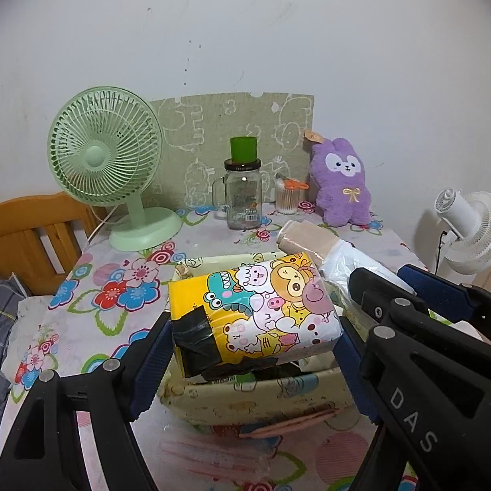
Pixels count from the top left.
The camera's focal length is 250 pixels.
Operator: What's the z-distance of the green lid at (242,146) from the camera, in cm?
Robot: 43 centimeters.
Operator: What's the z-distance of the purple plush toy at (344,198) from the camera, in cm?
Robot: 50 centimeters.
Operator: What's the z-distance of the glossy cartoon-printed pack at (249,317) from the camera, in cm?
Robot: 10 centimeters.
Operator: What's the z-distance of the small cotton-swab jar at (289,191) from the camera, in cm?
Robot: 54 centimeters.
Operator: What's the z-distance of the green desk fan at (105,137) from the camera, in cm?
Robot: 29 centimeters.
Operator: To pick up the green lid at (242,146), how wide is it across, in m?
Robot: 0.05 meters.
